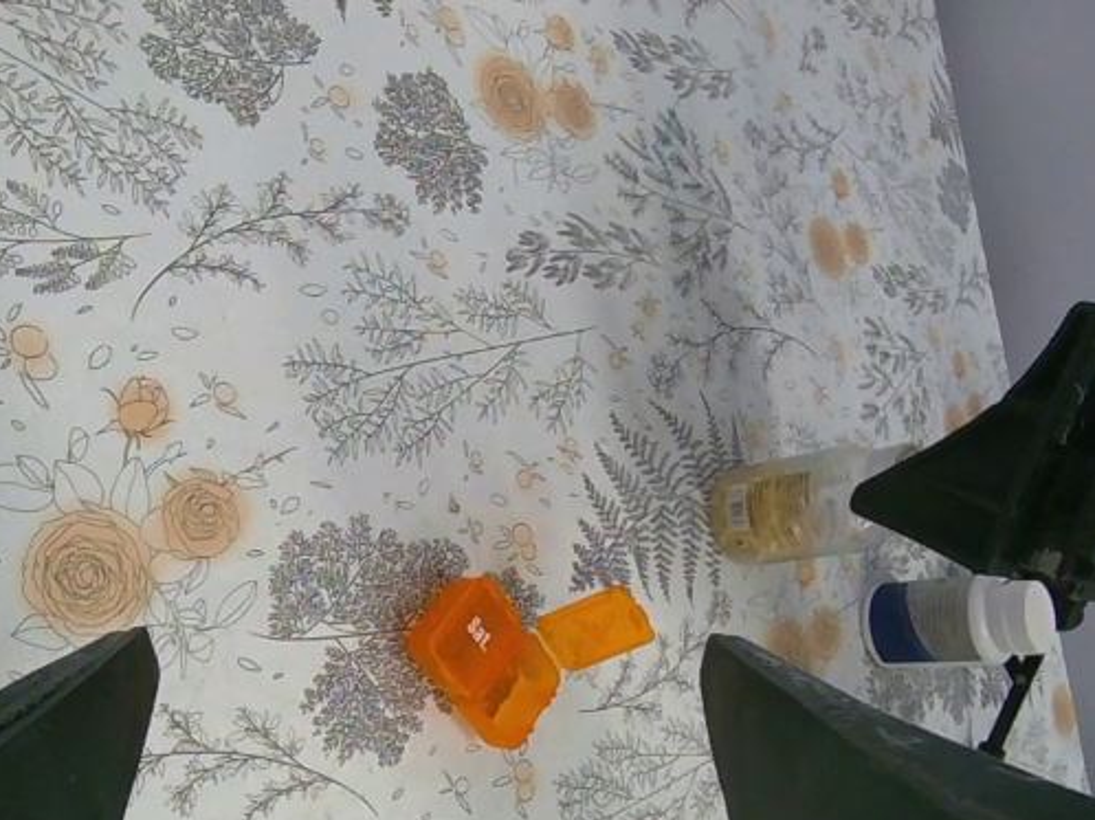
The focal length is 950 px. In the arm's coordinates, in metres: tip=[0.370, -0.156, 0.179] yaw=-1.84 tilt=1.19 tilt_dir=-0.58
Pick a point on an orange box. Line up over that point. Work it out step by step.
Orange box: pixel (480, 660)
Where the gripper would land: (85, 695)
Gap right in the image ≈ 0.133 m
Gap up in the image ≈ 0.016 m
Image right, in the arm's axes = (cos(yaw), sin(yaw)) = (cos(-1.84), sin(-1.84)) = (-0.266, -0.964)
Image up, in the arm's axes = (-sin(yaw), cos(yaw)) = (0.964, -0.266)
Move = gap right × image right + gap up × image up = 0.133 × (-0.266, -0.964) + 0.016 × (0.964, -0.266) = (-0.020, -0.132) m
New position = tip + move = (0.370, -0.156) + (-0.020, -0.132) = (0.350, -0.288) m
Length of the move = √((-0.020)² + (-0.132)²) = 0.134 m
Lined up already (within 0.02 m)? 0.134 ≥ 0.02, so no
